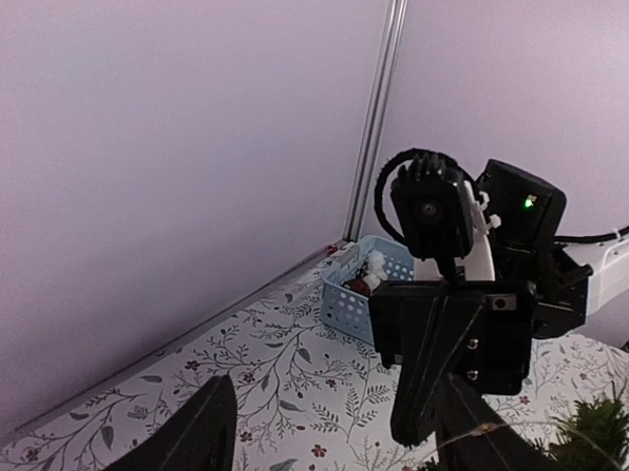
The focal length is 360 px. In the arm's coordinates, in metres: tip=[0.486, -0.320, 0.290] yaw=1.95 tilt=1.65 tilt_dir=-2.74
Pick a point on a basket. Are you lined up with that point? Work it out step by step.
Basket: at (343, 307)
Going straight down, the gripper lands: below the image
Offset right in the image ~ 0.048 m
Offset up in the image ~ 0.364 m
Image right, in the arm's axes = (cos(yaw), sin(yaw)) = (cos(1.95), sin(1.95)) = (-0.370, 0.929)
Image up, in the arm's axes = (-sin(yaw), cos(yaw)) = (-0.929, -0.370)
Move = offset right * image right + offset up * image up = 0.048 * (-0.370, 0.929) + 0.364 * (-0.929, -0.370) = (-0.356, -0.090) m
Target = tip + move = (0.486, -0.320) + (-0.356, -0.090) = (0.130, -0.410) m
Length of the move = sqrt((-0.356)**2 + (-0.090)**2) = 0.367 m
Lined up (within 0.02 m)? 0.367 >= 0.02, so no
